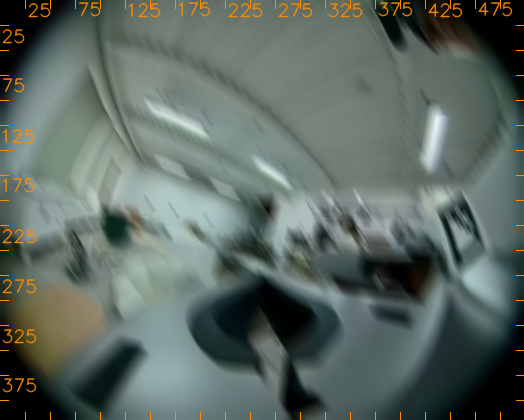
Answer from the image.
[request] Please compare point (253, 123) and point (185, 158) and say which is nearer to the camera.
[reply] Point (253, 123).
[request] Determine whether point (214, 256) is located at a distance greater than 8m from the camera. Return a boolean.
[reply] False
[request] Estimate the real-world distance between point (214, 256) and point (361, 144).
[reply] Approximately 4.58m.
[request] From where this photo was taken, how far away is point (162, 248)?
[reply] Approximately 2.73m.
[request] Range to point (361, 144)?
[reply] Approximately 1.73m.
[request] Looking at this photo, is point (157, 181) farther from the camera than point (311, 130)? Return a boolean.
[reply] True
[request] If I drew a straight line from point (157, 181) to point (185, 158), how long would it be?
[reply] Approximately 1.73m.
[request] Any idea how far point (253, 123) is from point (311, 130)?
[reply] Approximately 1.04m.
